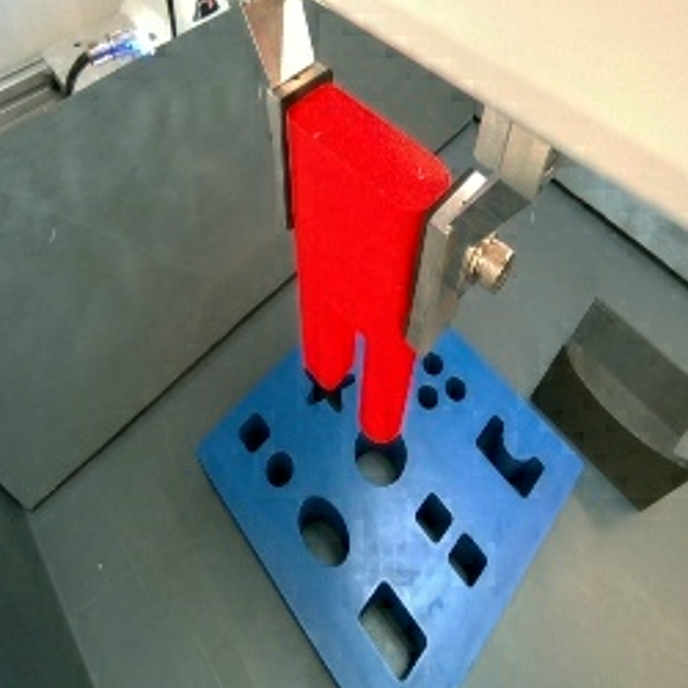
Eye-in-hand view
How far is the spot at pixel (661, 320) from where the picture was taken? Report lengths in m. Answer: 0.485 m
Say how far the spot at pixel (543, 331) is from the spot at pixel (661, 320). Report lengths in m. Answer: 0.138 m
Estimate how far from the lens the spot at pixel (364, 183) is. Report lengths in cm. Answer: 11.6 cm
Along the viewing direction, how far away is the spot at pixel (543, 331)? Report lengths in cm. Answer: 47.3 cm
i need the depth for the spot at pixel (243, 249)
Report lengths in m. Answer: 0.449 m
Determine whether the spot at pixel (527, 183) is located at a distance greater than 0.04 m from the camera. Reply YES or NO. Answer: YES
